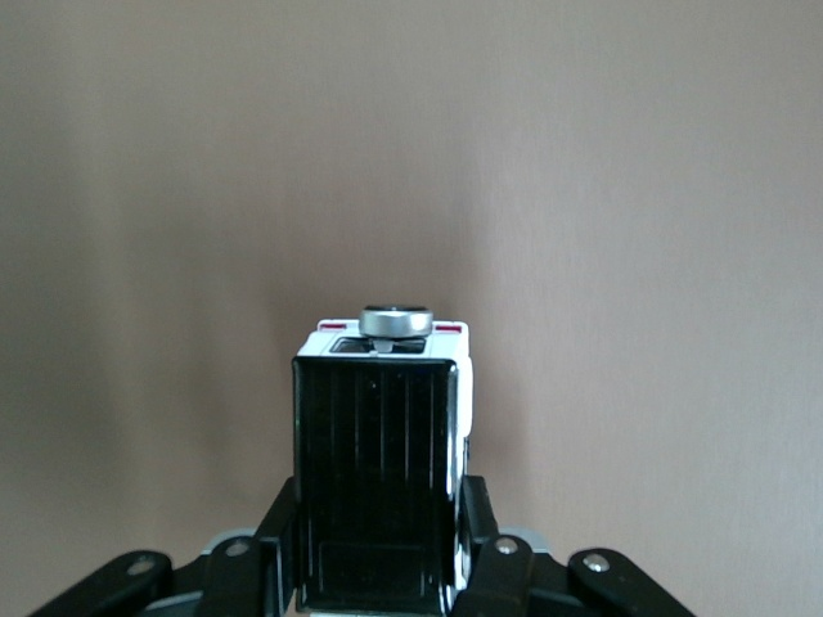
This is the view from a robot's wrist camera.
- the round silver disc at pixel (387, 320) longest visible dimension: 20 millimeters
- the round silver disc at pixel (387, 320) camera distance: 129 millimeters
